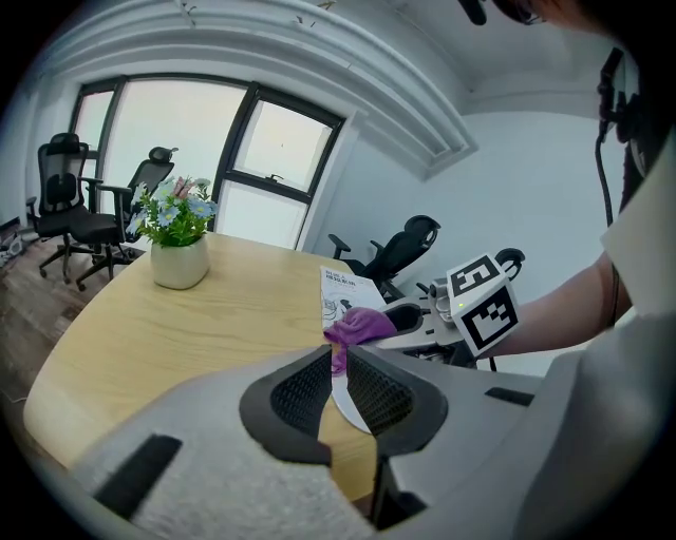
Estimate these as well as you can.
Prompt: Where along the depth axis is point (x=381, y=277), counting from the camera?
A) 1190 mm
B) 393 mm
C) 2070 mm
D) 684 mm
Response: A

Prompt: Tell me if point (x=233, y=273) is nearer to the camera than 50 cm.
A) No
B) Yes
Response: B

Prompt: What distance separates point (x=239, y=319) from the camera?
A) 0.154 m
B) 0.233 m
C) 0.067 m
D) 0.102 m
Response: B

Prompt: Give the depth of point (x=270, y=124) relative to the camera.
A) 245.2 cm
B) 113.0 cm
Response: B

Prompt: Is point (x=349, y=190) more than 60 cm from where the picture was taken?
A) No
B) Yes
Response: B

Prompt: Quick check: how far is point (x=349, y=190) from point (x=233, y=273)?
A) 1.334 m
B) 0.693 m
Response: A

